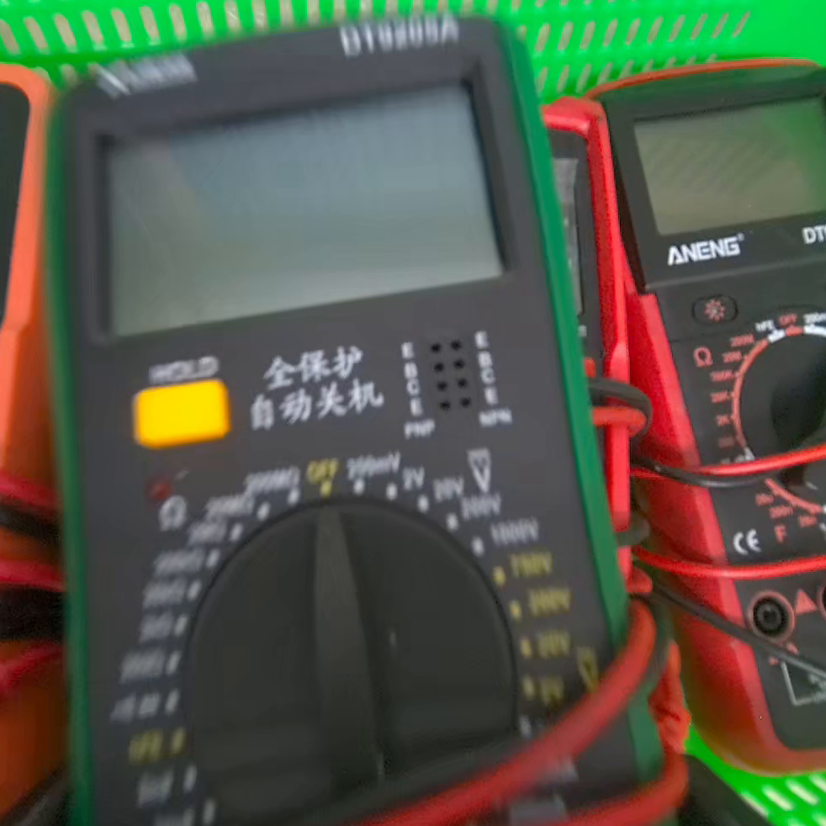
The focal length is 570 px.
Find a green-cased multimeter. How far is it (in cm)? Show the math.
Position in the image: (363, 468)
Edges: (64, 472), (586, 393)
Size in pixels = sqrt((586 - 64)^2 + (472 - 393)^2) = 528 px
Actual size ≈ 7.8 cm
Depth = focal length * actual size / size in pixels = 570 * 7.8 / 528 = 8.4 cm
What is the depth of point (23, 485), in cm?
10.3
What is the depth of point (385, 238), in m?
0.090
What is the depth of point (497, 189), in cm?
9.1
